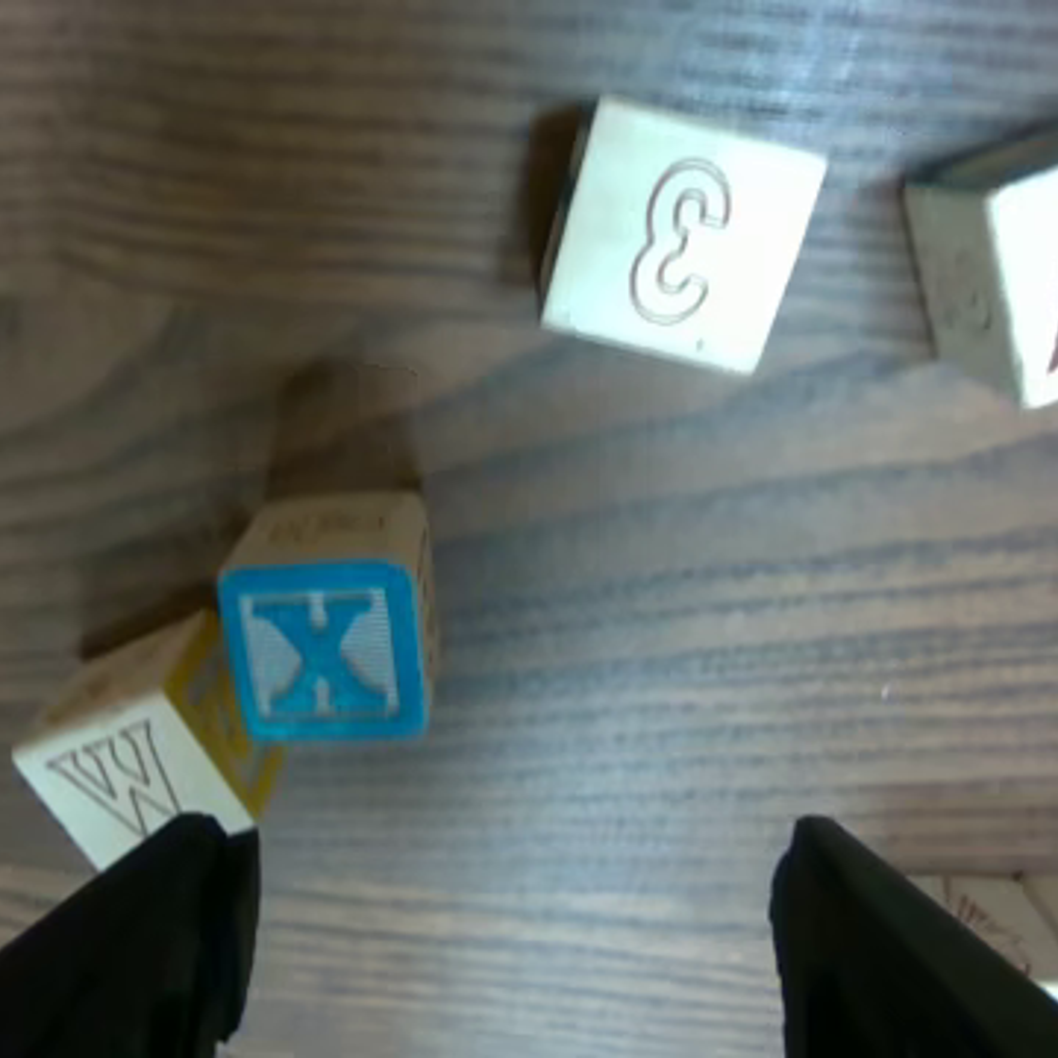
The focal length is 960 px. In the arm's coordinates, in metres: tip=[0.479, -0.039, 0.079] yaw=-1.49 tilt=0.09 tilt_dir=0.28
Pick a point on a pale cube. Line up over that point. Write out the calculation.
Pale cube: pixel (327, 598)
Spot straight below the gripper: (488, 552)
Error right in the image ≈ -0.024 m
Error up in the image ≈ 0.005 m, after correcting for the viewing angle (in raw pixels, the point is below the landing spot)
Image right, in the arm's axes = (cos(yaw), sin(yaw)) = (cos(-1.49), sin(-1.49)) = (0.081, -0.997)
Image up, in the arm's axes = (-sin(yaw), cos(yaw)) = (0.997, 0.081)
Move = error right * image right + error up * image up = -0.024 * (0.081, -0.997) + 0.005 * (0.997, 0.081) = (0.003, 0.024) m
New position = tip + move = (0.479, -0.039) + (0.003, 0.024) = (0.482, -0.015) m
Length of the move = sqrt(0.003^2 + 0.024^2) = 0.024 m
Lined up to begin with (within 0.02 m)? 0.024 >= 0.02, so no
